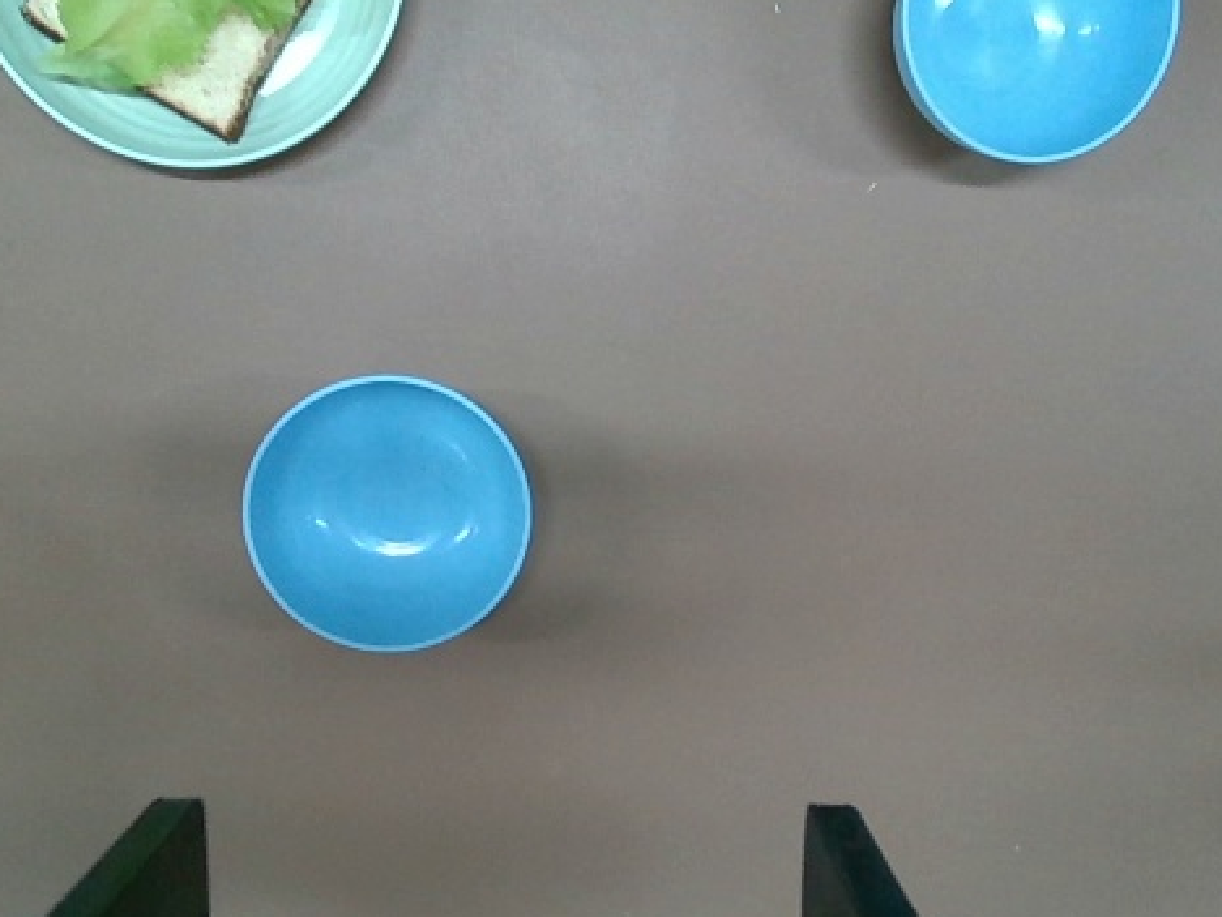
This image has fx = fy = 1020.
Side to side, the width of the duller blue bowl @ (387, 513) is about 134mm.
The green plate @ (364, 16) and the brighter blue bowl @ (1037, 11) are 335mm apart.
